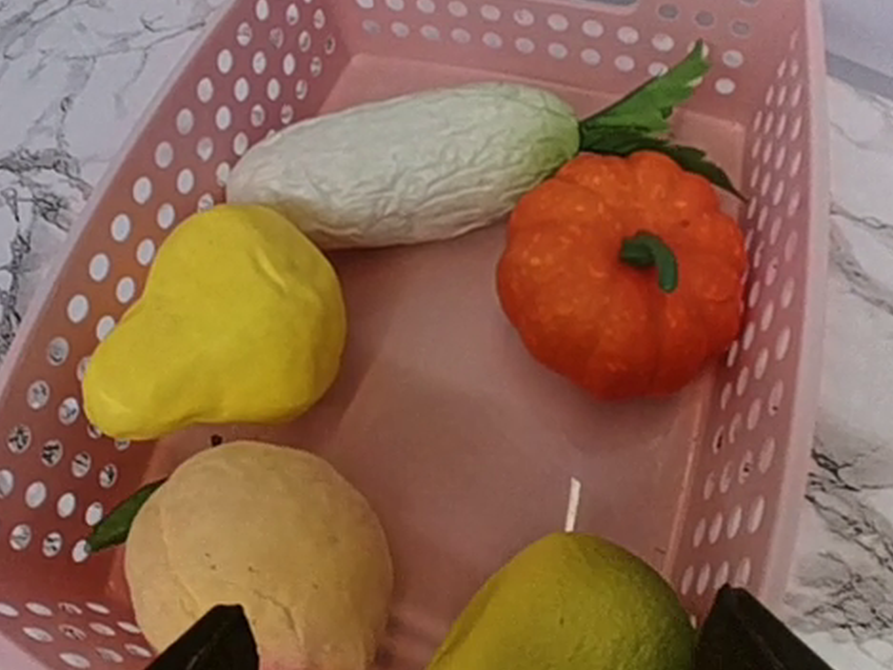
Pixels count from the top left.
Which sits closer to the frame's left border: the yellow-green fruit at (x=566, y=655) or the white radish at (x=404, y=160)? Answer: the white radish
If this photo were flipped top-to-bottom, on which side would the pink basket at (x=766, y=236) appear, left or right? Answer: right
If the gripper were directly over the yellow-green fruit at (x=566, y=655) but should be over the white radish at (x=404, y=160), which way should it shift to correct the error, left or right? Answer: left
